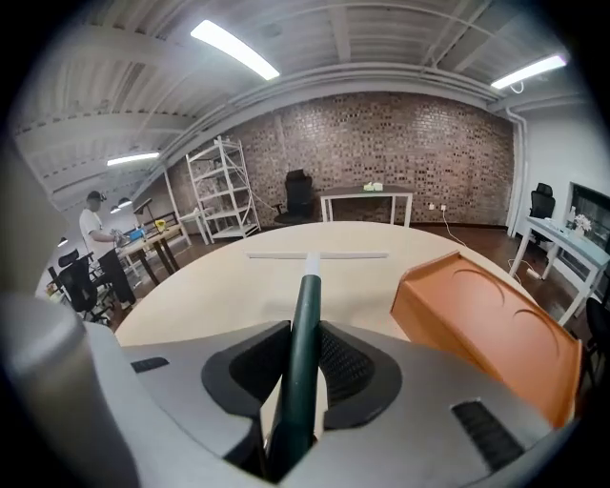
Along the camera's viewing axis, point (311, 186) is 86 in out.
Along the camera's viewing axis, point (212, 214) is 118 in out.
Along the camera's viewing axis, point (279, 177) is 99 in out.
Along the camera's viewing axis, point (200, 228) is 107 in out.
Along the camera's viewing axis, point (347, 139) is 77 in out.
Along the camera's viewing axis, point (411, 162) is 73 in out.
